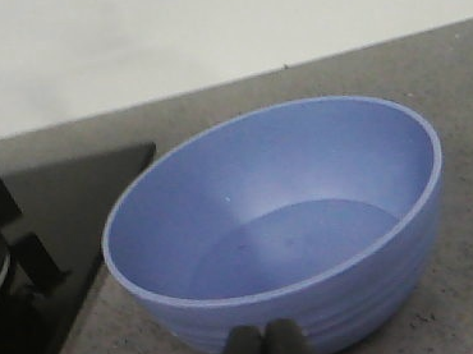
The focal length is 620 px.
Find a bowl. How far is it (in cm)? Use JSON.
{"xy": [293, 212], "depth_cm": 34.3}
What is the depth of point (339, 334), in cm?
23.0
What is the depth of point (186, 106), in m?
0.56
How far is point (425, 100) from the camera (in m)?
0.44
